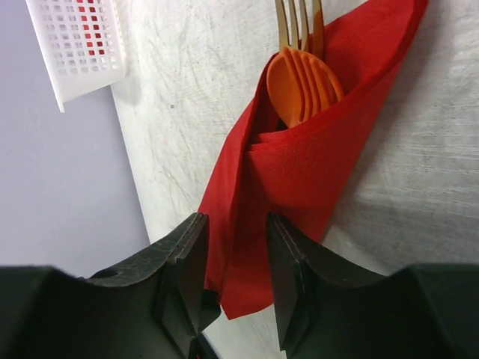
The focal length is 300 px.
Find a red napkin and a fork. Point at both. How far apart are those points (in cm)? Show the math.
Red napkin: at (292, 172), depth ≈ 12.3 cm
Fork: at (303, 86), depth ≈ 11.9 cm
Difference across the image ≈ 3.5 cm
Depth difference = 12.3 - 11.9 = 0.4 cm
Distance = √(difference across the image² + depth difference²) = √(3.5² + 0.4²) = 3.5 cm
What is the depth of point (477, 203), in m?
0.091
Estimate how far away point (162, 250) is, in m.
0.092
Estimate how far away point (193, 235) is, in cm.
10.8
